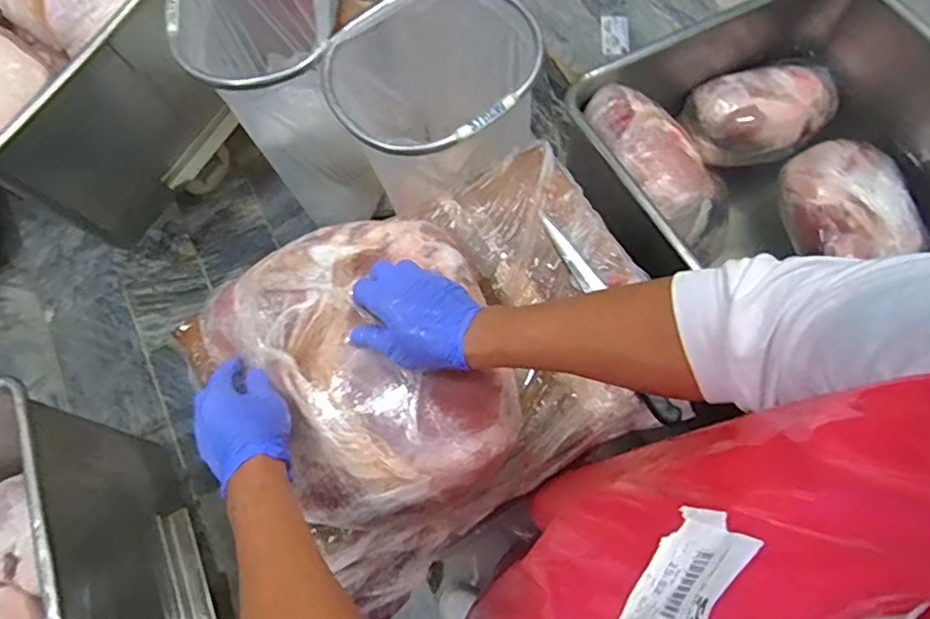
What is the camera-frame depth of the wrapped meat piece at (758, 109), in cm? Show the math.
Opposite edges: (681, 126), (838, 94)
Actual span across the line of sight: about 34.3 cm
Span in pixels = sqrt((838 - 681)^2 + (126 - 94)^2) = 160 px
Focal length: about 600 px
Depth = focal length * actual span / span in pixels = 600 * 34.3 / 160 = 128.6 cm
